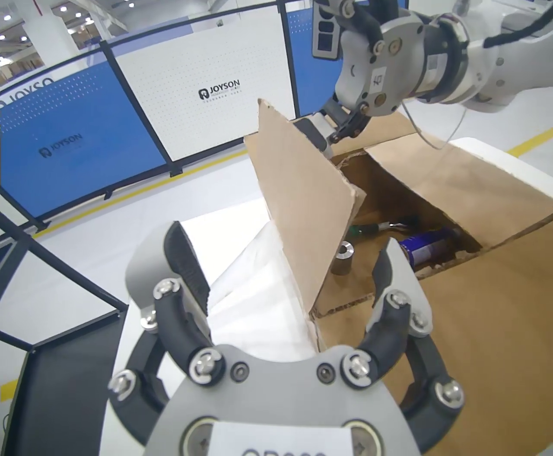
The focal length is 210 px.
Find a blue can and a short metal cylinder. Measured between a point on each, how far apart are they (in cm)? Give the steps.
Blue can: pixel (424, 248), depth ≈ 31.6 cm
Short metal cylinder: pixel (343, 259), depth ≈ 32.6 cm
Offset across the image ≈ 12.6 cm
Depth offset = 32.6 - 31.6 = 1.0 cm
Distance = √(offset across the image² + depth offset²) = √(12.6² + 1.0²) = 12.6 cm
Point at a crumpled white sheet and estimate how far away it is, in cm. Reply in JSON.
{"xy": [255, 293], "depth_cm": 37.3}
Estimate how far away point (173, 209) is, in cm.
174.5
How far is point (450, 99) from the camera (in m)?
0.18
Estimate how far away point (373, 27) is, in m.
0.12
